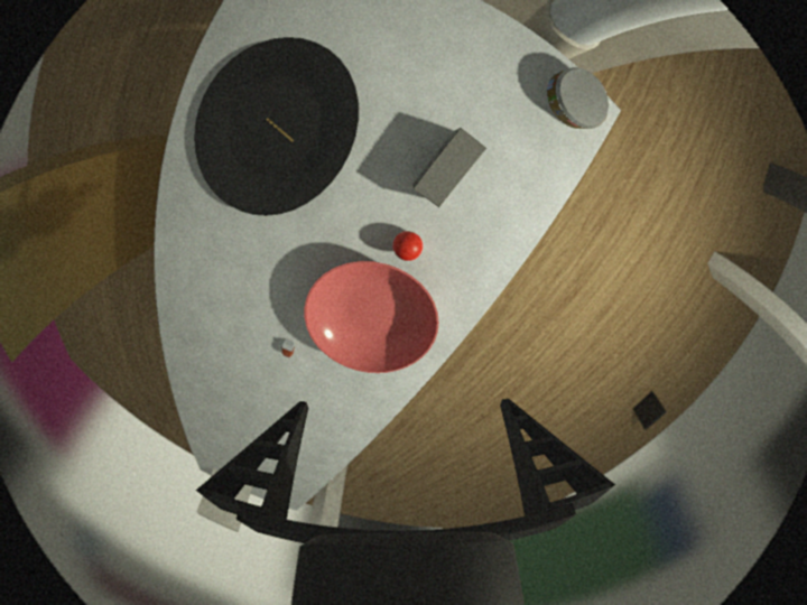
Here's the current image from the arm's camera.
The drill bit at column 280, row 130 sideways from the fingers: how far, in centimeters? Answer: 15.7 cm to the left, more or less.
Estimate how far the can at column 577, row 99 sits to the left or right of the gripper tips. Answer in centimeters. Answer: That's 21.4 cm to the right.
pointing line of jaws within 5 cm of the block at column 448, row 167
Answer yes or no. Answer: No
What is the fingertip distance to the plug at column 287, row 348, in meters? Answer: I estimate 0.386 m.
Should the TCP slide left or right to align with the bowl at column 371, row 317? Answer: From what I can see, left.
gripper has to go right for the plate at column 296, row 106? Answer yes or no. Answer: No
